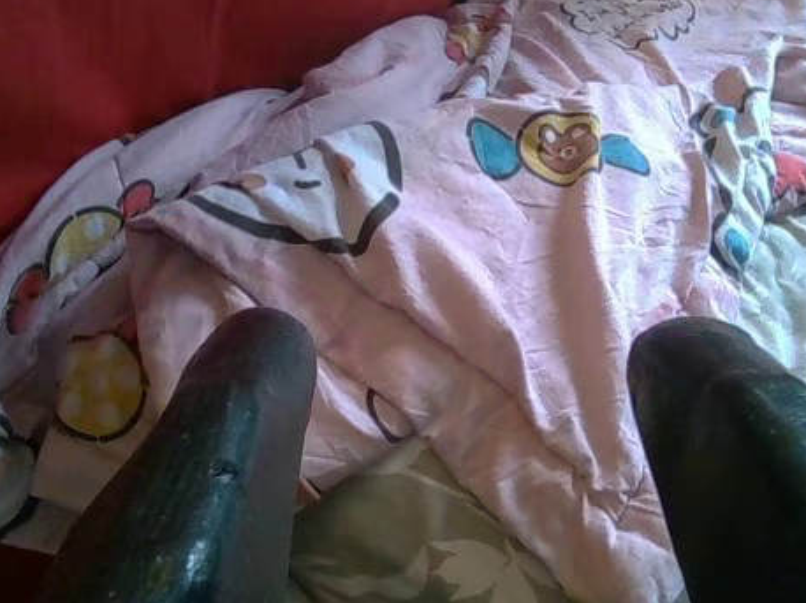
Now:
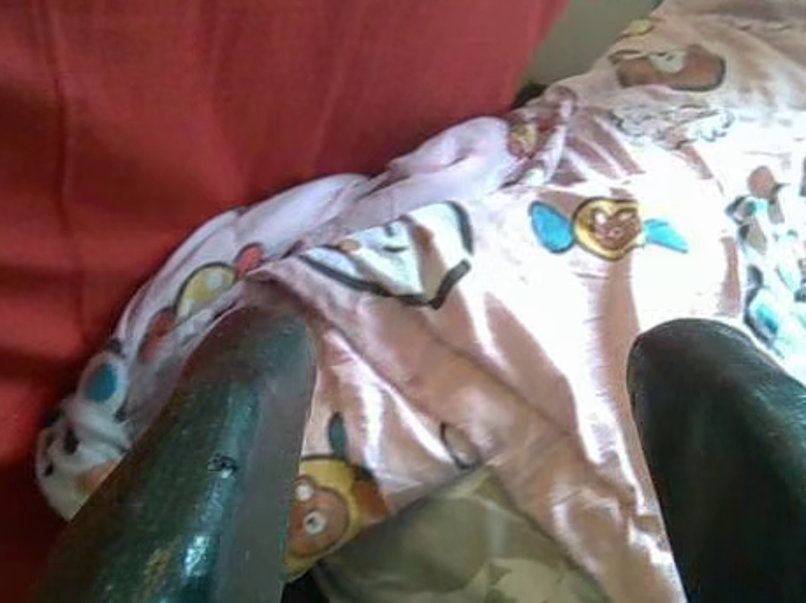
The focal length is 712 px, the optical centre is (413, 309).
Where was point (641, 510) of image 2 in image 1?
[597, 485]
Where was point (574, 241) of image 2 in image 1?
[520, 165]
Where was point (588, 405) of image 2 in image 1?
[537, 361]
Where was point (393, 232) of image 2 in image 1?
[305, 163]
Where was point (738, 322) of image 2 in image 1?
[705, 256]
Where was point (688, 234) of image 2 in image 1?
[650, 152]
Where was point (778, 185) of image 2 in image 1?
[750, 89]
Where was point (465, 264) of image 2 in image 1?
[391, 199]
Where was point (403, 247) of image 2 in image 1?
[317, 181]
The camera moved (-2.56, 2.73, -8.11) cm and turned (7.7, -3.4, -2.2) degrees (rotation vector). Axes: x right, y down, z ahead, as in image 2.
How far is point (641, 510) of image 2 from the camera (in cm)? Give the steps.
Match in image 1: (597, 485)
Lens distortion: small
With the camera's turn undone = (597, 485) rotated by (-7.7, 3.4, 2.2) degrees = (643, 603)
Shift in y = 603 - 510 = 93 px
Pixels from centre = 603 - 309 = 294 px
Depth = (focal length · move down - pixels from centre · move ahead) / shift = (712 · 2.73 - 294 · (-8.11)) / 93 = (1943.76 - (-2384.34)) / 93 = 4328.1 / 93 = 46.5 cm
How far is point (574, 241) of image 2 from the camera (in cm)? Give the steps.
Match in image 1: (520, 165)
Lens distortion: small
With the camera's turn undone = (520, 165) rotated by (-7.7, 3.4, 2.2) degrees = (565, 266)
Shift in y = 266 - 241 = 25 px
Pixels from centre = 266 - 309 = -43 px
Depth = (focal length · move down - pixels from centre · move ahead) / shift = (712 · 2.73 - (-43) · (-8.11)) / 25 = (1943.76 - 348.73) / 25 = 1595.03 / 25 = 63.8 cm
